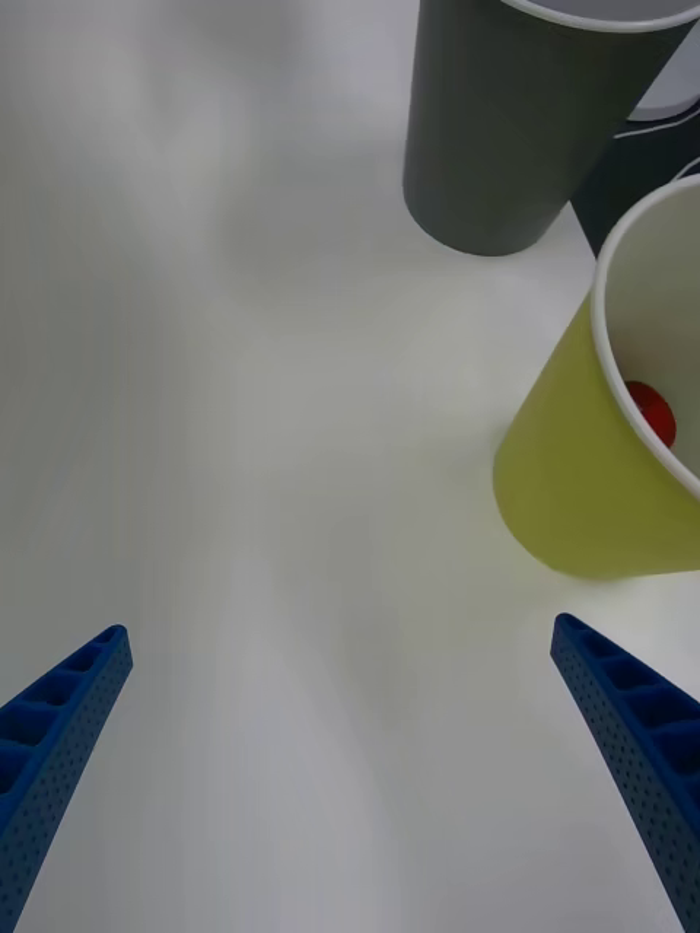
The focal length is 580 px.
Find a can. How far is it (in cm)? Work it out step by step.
Pixel: (655, 410)
Endpoints: (636, 381), (674, 439)
Size in pixels = √((674 - 636)² + (439 - 381)²) = 69 px
Actual size ≈ 5.4 cm
Distance = focal length × actual size / size in pixels = 580 × 5.4 / 69 = 45.4 cm
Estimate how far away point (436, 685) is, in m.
0.425
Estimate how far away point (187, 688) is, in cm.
40.4
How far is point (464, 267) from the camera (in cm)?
56.0
